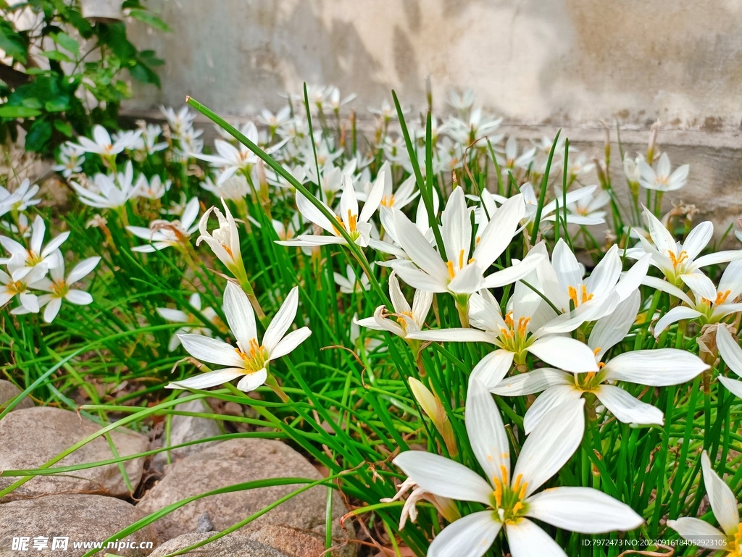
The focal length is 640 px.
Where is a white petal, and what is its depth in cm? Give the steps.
Position in the image: (582, 511)
Opposite edges: (529, 502), (643, 520)
Apparent size = sqrt((643 - 529)^2 + (520 - 502)^2) = 115 px
Actual size ≈ 3.4 cm
Distance from the camera = focal length * actual size / apparent size = 640 * 3.4 / 115 = 18.9 cm
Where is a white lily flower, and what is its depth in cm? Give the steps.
Position in the image: (601, 376)
Opposite edges: (493, 392), (700, 358)
Apparent size = sqrt((700 - 493)^2 + (392 - 358)^2) = 210 px
Actual size ≈ 7.1 cm
Distance from the camera = focal length * actual size / apparent size = 640 * 7.1 / 210 = 21.6 cm
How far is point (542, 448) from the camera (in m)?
0.204
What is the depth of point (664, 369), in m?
0.210
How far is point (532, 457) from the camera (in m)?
0.206
